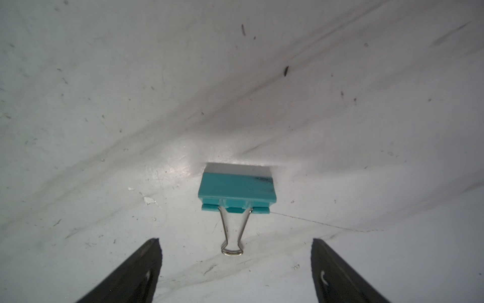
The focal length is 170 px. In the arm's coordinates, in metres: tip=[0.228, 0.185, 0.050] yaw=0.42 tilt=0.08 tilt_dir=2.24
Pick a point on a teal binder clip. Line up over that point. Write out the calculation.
Teal binder clip: pixel (237, 194)
Spot straight below the gripper: (238, 207)
Error right in the image ≈ 0.000 m
Error up in the image ≈ 0.017 m
Image right, in the arm's axes = (cos(yaw), sin(yaw)) = (cos(0.42), sin(0.42)) = (0.913, 0.408)
Image up, in the arm's axes = (-sin(yaw), cos(yaw)) = (-0.408, 0.913)
Move = error right × image right + error up × image up = 0.000 × (0.913, 0.408) + 0.017 × (-0.408, 0.913) = (-0.007, 0.016) m
Target = tip + move = (0.228, 0.185) + (-0.007, 0.016) = (0.221, 0.201) m
Length of the move = √((-0.007)² + 0.016²) = 0.017 m
Lined up to begin with (within 0.02 m)? 0.017 < 0.02, so yes
